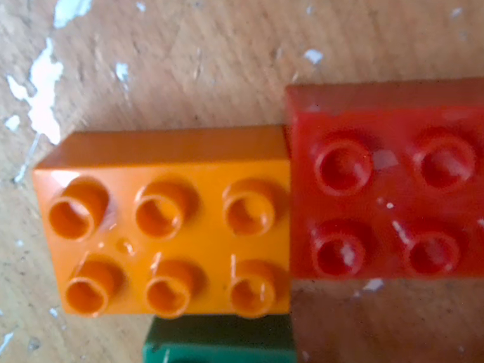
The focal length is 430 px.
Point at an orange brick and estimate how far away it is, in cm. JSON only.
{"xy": [163, 208], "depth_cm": 8.0}
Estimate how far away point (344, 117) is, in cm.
7.2
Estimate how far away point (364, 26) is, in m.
0.085
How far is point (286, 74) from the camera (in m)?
0.089
